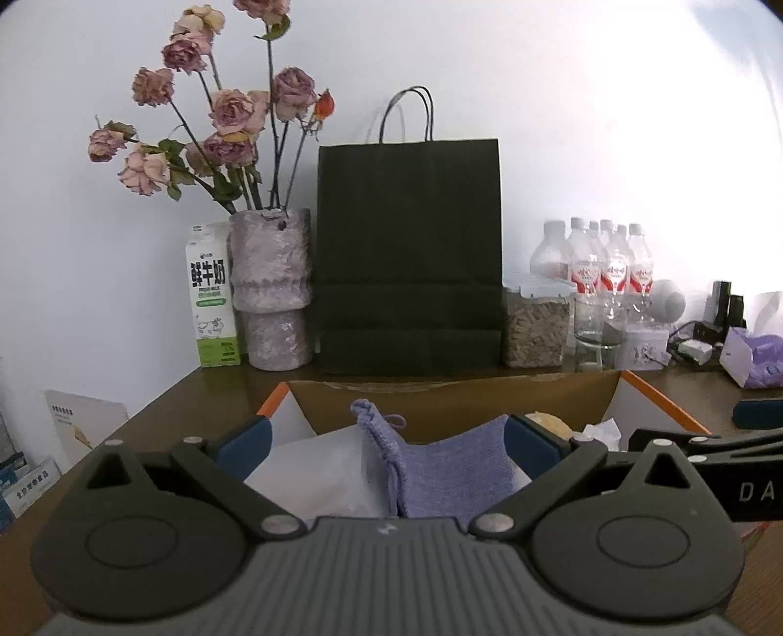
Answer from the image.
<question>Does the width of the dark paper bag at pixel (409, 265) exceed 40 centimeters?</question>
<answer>no</answer>
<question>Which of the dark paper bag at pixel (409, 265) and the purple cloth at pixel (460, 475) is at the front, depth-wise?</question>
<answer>the purple cloth</answer>
